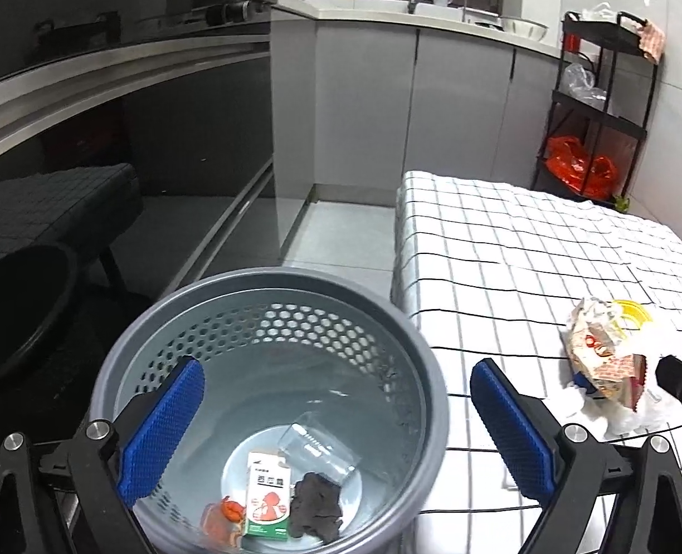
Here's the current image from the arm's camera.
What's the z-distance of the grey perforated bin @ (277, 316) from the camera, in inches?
Approximately 13.6 inches
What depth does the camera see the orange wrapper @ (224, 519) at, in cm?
Approximately 32.7 centimetres
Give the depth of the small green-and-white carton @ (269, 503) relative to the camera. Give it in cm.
Approximately 34.0 centimetres
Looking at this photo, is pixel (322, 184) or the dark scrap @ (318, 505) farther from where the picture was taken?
Pixel (322, 184)
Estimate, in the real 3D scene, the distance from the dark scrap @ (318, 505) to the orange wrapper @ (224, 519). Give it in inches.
Approximately 4.8 inches
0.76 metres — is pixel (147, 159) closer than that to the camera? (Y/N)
Y
